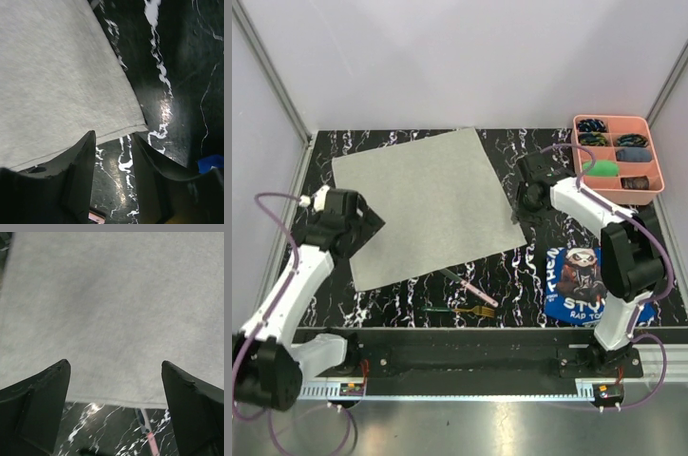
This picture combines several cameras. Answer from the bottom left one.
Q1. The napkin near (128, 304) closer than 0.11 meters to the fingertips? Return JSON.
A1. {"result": false}

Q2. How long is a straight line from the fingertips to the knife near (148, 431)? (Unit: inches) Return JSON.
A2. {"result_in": 10.8}

